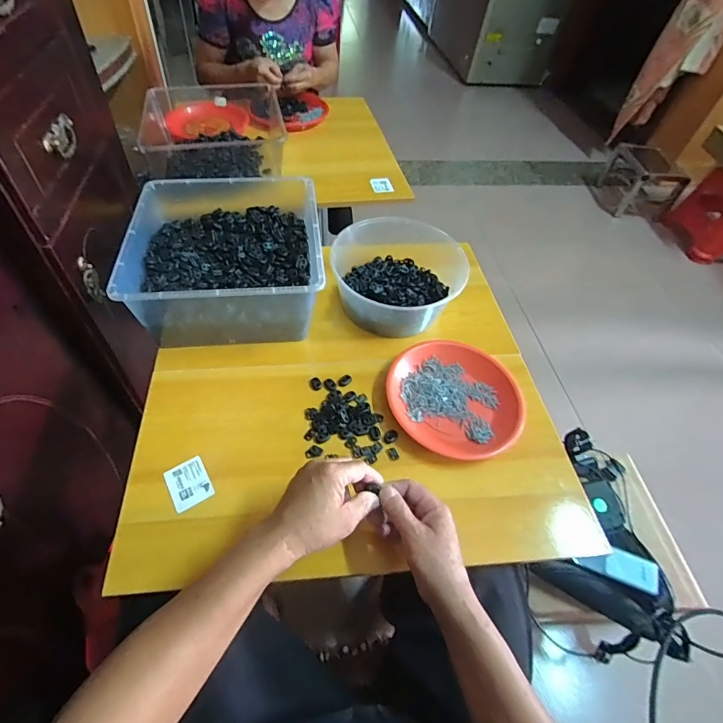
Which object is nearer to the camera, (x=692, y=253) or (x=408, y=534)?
(x=408, y=534)

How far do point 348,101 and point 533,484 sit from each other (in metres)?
1.234

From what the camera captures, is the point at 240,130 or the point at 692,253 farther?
the point at 692,253

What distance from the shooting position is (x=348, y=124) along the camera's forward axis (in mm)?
1174

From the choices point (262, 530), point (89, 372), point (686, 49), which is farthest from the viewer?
point (686, 49)

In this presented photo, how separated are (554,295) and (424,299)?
1.202m

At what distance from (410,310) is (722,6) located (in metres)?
2.013

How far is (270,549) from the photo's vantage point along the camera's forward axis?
0.397m

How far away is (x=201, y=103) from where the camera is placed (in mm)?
1131

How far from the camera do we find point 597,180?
211.0 centimetres

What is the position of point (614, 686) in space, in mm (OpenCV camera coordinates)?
(478, 618, 900)

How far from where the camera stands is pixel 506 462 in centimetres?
59.3

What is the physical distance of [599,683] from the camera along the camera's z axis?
91.0 cm

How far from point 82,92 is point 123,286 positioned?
370mm

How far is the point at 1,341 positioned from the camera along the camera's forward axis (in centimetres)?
48.2

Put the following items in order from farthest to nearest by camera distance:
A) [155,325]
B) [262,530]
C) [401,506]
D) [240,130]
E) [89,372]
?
[240,130] > [89,372] > [155,325] > [401,506] > [262,530]

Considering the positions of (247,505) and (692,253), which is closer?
(247,505)

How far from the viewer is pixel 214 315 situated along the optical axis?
610 millimetres

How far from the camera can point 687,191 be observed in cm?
200.0

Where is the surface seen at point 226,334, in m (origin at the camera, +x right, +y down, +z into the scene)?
(-0.221, -0.046, 0.645)

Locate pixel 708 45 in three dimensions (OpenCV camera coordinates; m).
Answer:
(1.410, -1.306, 1.720)

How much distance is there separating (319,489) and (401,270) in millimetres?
488

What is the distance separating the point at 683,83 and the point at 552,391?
1696 millimetres
